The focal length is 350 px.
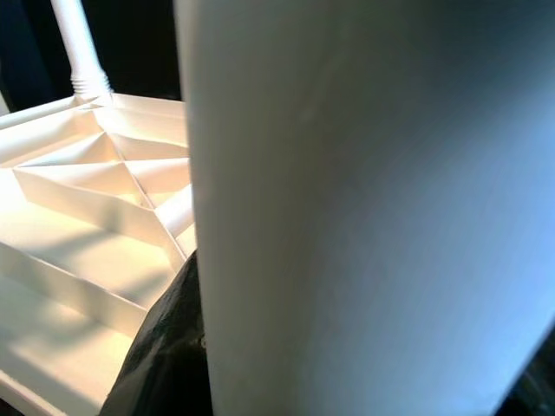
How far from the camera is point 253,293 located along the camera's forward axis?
58 mm

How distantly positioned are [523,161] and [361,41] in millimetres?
29

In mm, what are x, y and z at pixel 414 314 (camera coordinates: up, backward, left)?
(-18, -56, -22)

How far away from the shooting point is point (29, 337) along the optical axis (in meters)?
0.175

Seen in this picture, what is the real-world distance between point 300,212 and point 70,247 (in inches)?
9.24

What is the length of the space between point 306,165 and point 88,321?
7.19 inches

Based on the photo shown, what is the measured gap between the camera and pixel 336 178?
0.167ft

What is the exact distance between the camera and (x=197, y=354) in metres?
0.062

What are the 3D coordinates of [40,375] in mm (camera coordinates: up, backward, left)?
(-79, -156, 107)

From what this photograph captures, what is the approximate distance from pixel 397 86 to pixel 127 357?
0.223 ft

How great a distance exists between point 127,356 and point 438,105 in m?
0.070

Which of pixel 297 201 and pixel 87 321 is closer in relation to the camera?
pixel 297 201

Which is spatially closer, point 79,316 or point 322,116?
point 322,116

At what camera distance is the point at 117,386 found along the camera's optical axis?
64mm

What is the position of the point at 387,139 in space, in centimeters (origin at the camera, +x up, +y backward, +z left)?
(0.9, -4.9, -1.5)

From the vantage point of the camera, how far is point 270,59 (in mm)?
44

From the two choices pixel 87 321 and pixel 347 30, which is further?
pixel 87 321

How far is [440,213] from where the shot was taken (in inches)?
2.02

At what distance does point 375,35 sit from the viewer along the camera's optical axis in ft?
0.148

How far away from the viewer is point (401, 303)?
0.181 feet
